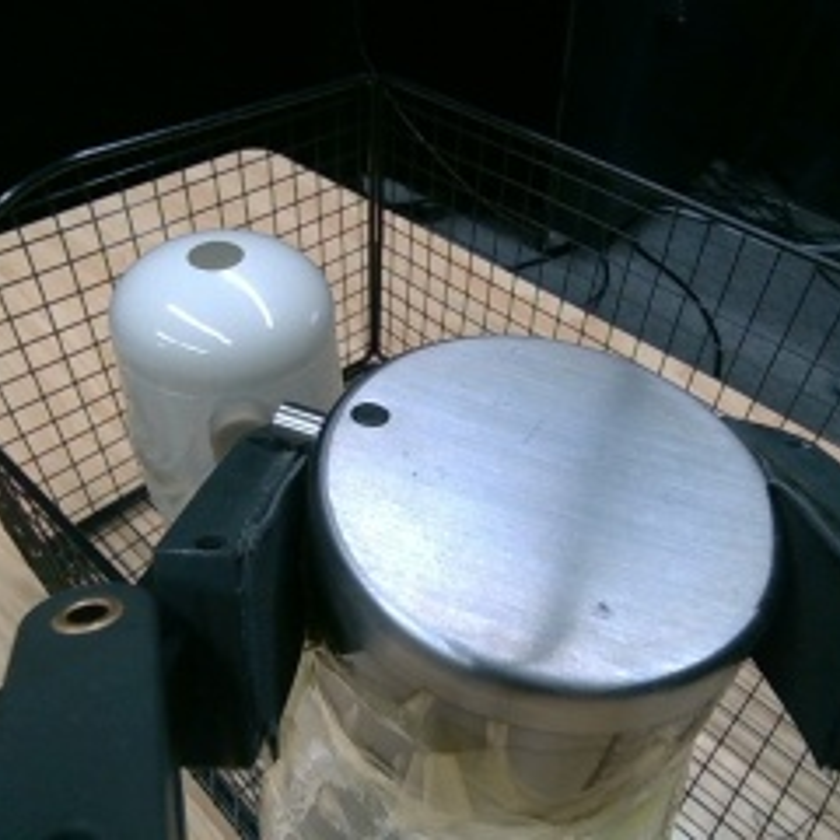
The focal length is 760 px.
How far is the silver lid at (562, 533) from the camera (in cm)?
7.1
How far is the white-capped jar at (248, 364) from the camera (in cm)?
19.3
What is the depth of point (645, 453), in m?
0.077
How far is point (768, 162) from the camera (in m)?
1.974
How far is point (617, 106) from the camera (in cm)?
136.8
